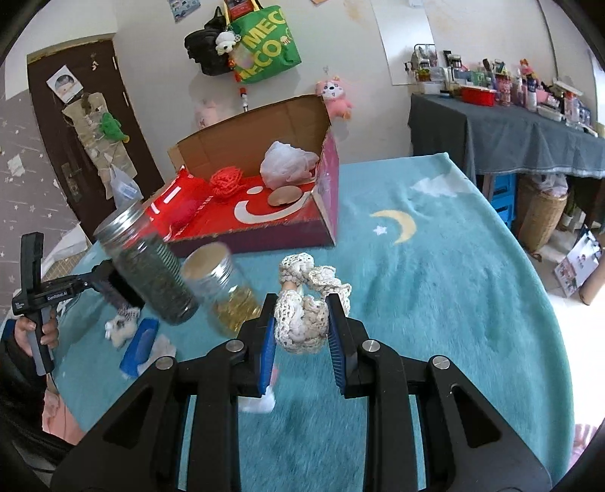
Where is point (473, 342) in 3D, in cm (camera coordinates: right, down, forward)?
(12.3, 7.2, 12.0)

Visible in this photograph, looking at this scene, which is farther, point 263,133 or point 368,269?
point 263,133

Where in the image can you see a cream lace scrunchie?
[306, 303]

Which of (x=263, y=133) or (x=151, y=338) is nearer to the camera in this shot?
(x=151, y=338)

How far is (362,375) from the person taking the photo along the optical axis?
68 mm

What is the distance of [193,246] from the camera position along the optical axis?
0.278m

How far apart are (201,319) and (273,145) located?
30.9 centimetres

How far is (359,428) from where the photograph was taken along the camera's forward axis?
10.5cm

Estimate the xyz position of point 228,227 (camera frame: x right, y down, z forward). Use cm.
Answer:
(-10.6, -2.1, 33.5)

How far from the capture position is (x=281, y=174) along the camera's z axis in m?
0.366

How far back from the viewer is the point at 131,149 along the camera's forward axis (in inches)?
50.68

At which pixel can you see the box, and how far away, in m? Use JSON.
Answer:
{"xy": [250, 129], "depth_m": 0.423}

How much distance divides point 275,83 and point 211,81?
1.366 feet

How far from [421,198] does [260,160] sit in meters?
0.330

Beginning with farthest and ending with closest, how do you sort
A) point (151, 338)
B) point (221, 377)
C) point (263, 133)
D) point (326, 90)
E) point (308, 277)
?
point (326, 90) → point (263, 133) → point (151, 338) → point (308, 277) → point (221, 377)

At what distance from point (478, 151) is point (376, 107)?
0.735m

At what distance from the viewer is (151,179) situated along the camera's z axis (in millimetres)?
1505

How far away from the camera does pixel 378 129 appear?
1145 millimetres

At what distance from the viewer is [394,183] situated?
32.0 centimetres
